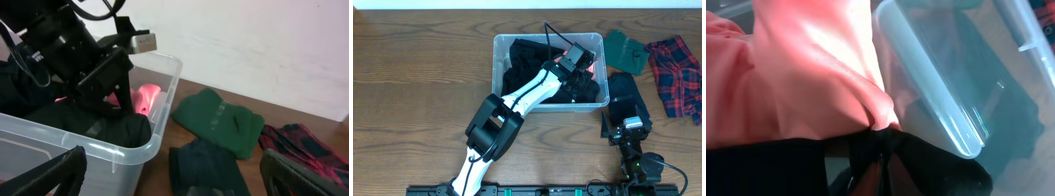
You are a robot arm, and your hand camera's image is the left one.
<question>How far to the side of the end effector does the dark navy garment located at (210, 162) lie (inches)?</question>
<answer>2 in right, approximately.</answer>
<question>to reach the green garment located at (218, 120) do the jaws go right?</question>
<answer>yes</answer>
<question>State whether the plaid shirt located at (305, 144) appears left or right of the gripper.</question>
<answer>Right, as far as I can tell.</answer>
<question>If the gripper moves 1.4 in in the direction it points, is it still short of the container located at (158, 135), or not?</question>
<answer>yes</answer>
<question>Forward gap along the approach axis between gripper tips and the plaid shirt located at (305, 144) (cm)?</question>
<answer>The plaid shirt located at (305, 144) is 23 cm ahead.</answer>
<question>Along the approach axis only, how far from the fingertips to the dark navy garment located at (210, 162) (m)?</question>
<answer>That'd be 0.13 m.</answer>
